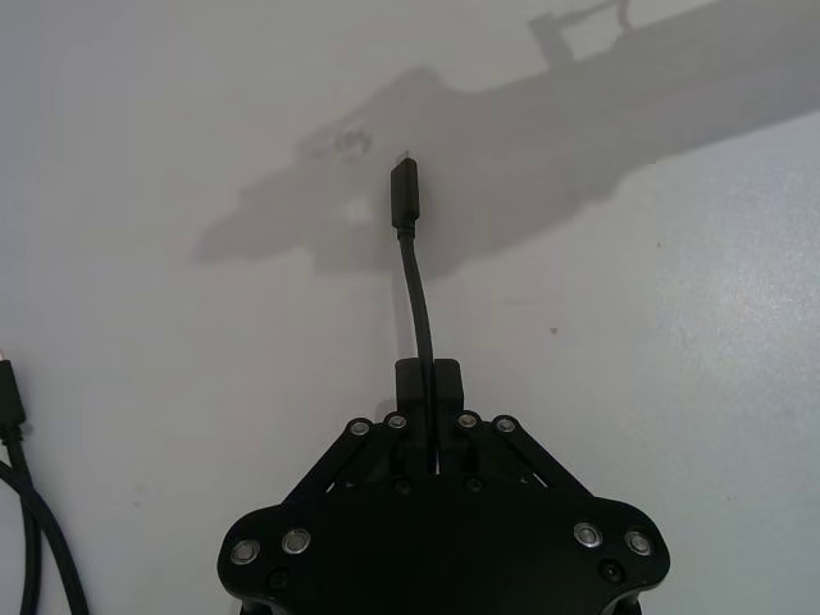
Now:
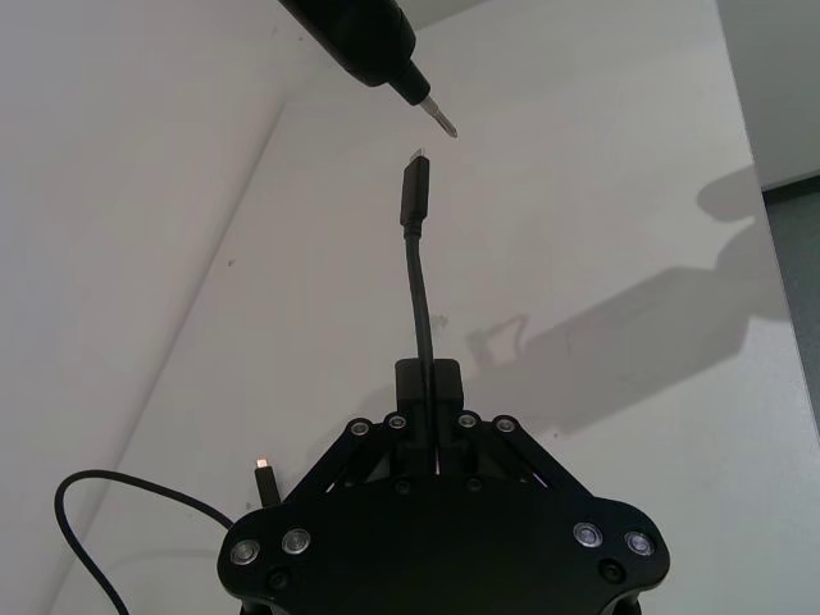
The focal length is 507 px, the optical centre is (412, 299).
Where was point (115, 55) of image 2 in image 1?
out of view
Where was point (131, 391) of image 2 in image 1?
out of view
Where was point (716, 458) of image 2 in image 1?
[777, 351]
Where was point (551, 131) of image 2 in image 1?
out of view
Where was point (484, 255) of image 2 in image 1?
[424, 37]
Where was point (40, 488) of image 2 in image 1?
out of view
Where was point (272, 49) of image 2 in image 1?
out of view
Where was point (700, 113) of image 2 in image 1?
out of view
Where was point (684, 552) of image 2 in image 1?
[742, 488]
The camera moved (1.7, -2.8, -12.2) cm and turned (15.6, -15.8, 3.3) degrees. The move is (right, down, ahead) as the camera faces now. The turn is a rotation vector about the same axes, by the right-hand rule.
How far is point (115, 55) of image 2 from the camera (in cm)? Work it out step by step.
Match in image 1: out of view, so can't triangulate
Depth by eye ≈ 52.9 cm
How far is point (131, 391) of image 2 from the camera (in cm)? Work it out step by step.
Match in image 1: out of view, so can't triangulate
Depth by eye ≈ 49.8 cm
